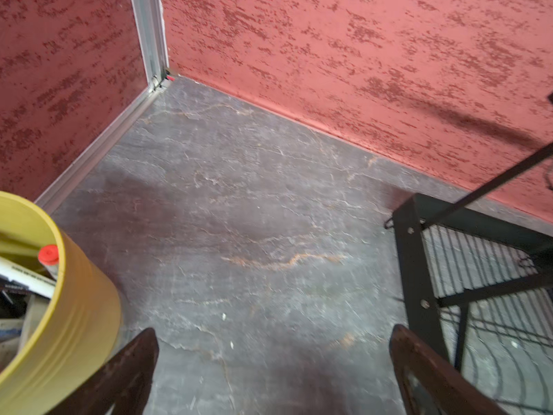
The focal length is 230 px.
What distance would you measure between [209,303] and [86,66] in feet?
1.20

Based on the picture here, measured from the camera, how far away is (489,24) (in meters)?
0.32

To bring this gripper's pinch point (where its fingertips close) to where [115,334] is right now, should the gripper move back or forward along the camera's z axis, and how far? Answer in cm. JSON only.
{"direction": "forward", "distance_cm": 10.2}

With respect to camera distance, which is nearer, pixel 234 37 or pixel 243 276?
pixel 243 276

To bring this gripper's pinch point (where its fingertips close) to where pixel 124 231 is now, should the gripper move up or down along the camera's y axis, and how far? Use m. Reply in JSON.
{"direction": "up", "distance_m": 0.022}

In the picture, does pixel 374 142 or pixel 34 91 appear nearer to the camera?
pixel 34 91

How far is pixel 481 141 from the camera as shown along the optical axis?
0.45m

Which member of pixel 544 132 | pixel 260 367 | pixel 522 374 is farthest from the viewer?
pixel 544 132

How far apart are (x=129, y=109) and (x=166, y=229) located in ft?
0.96

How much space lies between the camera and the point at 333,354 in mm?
282

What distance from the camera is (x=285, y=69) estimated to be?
439mm

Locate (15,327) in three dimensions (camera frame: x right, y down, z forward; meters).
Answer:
(-0.170, 0.073, 0.150)

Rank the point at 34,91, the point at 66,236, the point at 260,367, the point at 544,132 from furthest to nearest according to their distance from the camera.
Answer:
the point at 544,132 → the point at 34,91 → the point at 260,367 → the point at 66,236

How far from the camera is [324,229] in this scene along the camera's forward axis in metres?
0.37

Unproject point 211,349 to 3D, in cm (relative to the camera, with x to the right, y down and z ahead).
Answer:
(-7.1, 14.4, 25.3)

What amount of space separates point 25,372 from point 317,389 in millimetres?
251

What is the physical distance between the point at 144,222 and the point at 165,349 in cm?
14.5

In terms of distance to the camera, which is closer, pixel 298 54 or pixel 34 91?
pixel 34 91

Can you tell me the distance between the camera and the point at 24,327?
148mm

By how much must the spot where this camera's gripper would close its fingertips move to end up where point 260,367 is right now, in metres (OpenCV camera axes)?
(-0.015, 0.113, 0.162)

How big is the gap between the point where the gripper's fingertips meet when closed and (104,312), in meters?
0.15

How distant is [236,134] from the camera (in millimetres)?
423

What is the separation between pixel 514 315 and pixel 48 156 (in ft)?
2.36

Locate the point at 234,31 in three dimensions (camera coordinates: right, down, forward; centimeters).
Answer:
(-7.5, -29.1, 41.2)

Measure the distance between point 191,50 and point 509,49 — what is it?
521 millimetres

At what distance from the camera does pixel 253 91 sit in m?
0.49

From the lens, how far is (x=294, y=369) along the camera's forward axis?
26.4 cm
